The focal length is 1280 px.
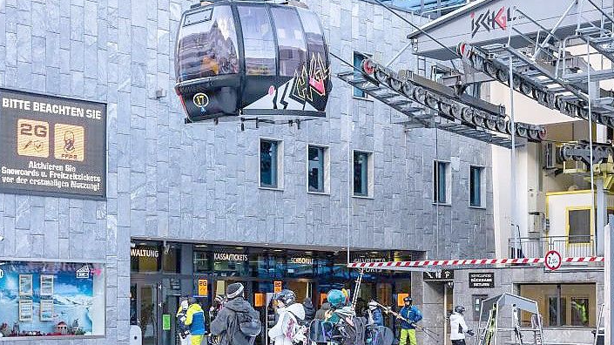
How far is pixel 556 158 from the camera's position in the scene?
127ft

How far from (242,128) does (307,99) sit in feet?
4.30

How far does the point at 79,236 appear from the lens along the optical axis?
2824 centimetres

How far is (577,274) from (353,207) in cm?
657

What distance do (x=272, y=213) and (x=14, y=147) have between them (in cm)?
781

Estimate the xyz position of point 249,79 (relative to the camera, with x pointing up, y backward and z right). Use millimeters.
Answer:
(1646, -22776, -1020)

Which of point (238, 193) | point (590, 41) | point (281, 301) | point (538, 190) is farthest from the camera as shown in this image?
point (538, 190)

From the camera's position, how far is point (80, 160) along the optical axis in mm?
28510

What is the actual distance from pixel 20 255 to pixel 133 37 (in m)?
5.84

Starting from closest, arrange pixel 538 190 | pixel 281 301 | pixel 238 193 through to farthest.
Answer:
1. pixel 281 301
2. pixel 238 193
3. pixel 538 190

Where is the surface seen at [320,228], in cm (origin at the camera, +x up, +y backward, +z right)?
(-149, -3403, 35)

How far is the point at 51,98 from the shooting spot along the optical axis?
27.9 m

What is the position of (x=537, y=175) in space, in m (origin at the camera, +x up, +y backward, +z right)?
(-0.09, -38.93, 6.99)

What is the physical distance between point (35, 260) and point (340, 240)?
392 inches

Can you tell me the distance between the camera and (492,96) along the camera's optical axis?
38608 mm

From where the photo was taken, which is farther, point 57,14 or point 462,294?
point 462,294

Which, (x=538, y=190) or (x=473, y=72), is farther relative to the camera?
(x=538, y=190)

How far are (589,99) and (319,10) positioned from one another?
8.66 meters

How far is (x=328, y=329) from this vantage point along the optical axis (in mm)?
16235

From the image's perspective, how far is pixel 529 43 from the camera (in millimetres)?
30731

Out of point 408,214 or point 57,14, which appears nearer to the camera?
point 57,14

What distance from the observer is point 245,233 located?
3199cm

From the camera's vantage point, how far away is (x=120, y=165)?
29.1 metres
